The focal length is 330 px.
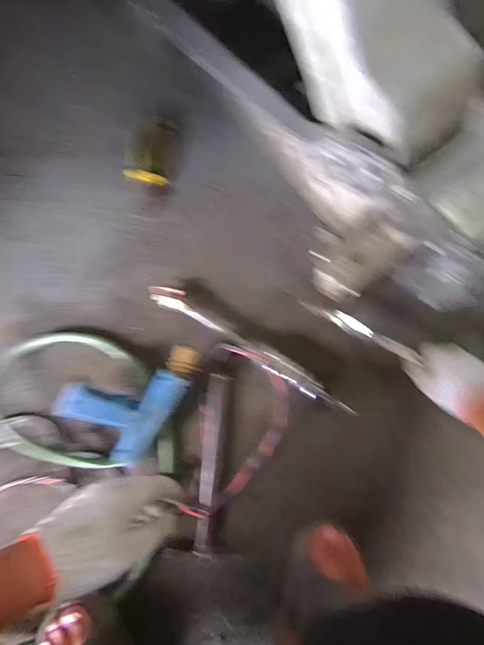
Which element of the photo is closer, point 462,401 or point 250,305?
point 462,401

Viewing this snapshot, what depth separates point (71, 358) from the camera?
1.899 ft

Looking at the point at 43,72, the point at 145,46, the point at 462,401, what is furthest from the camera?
the point at 145,46

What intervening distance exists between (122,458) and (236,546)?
9.33 inches

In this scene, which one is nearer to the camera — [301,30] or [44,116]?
[301,30]

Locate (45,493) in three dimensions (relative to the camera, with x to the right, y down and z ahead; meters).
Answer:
(-0.322, 0.281, 0.527)

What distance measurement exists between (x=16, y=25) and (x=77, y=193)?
0.258m

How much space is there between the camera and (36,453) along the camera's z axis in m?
0.524

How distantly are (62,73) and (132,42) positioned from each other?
15.2cm

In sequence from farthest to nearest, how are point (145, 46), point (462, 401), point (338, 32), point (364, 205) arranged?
point (145, 46)
point (364, 205)
point (462, 401)
point (338, 32)

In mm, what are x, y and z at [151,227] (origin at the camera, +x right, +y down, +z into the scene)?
(-155, -163, 563)

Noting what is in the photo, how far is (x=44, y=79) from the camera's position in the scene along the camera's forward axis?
1.886ft

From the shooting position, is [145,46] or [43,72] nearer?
[43,72]

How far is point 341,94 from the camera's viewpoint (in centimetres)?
44.7

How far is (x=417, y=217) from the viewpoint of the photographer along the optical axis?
452 mm

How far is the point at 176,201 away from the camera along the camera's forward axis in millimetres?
577

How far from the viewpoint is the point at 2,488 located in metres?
0.520

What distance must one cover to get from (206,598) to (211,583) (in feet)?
0.082

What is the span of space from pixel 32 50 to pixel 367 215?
0.621 meters

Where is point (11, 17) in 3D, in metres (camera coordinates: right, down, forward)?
(-0.370, -0.489, 0.528)

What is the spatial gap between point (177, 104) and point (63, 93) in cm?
22.2

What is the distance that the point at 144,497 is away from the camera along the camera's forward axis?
331mm

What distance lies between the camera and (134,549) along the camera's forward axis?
12.09 inches
